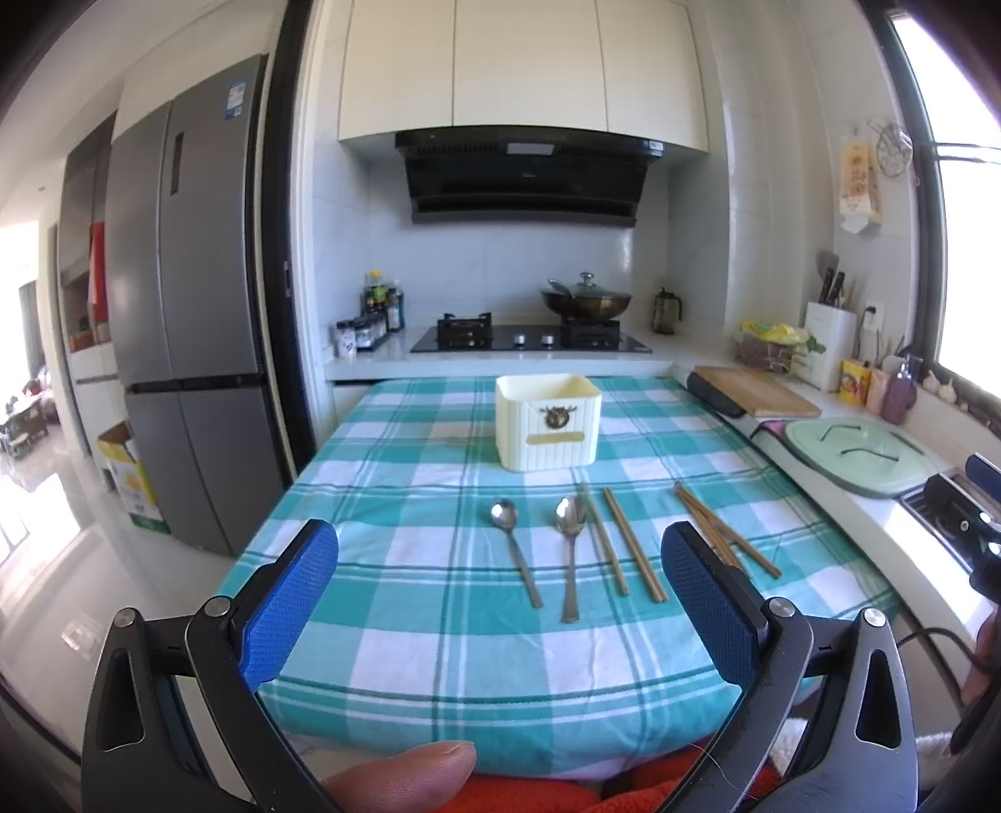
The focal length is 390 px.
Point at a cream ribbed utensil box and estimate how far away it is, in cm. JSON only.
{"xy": [547, 416], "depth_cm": 58.2}
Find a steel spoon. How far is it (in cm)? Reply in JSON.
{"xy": [505, 512], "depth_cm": 49.1}
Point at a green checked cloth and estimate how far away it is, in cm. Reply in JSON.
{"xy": [425, 641], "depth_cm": 31.7}
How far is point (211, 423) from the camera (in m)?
1.035
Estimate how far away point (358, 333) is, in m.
1.117
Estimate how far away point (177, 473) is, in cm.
112.4
